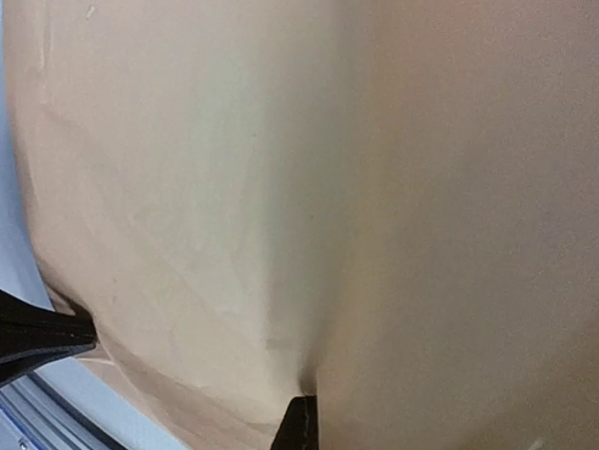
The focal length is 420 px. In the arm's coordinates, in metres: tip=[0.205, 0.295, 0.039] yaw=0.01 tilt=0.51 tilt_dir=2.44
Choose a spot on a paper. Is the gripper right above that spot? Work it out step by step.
Paper: at (362, 154)
Where the gripper would land: (381, 327)
Error right in the image: about -0.007 m
Error up in the image: about 0.060 m
Image right, in the arm's axes = (cos(yaw), sin(yaw)) = (cos(0.01), sin(0.01)) = (1.000, 0.010)
Image up, in the arm's axes = (-sin(yaw), cos(yaw)) = (-0.010, 1.000)
Move = error right * image right + error up * image up = -0.007 * (1.000, 0.010) + 0.060 * (-0.010, 1.000) = (-0.008, 0.060) m
New position = tip + move = (0.205, 0.295) + (-0.008, 0.060) = (0.197, 0.355) m
Distance to move = sqrt((-0.008)^2 + 0.060^2) = 0.061 m
Lined up (within 0.02 m)? 0.061 >= 0.02, so no
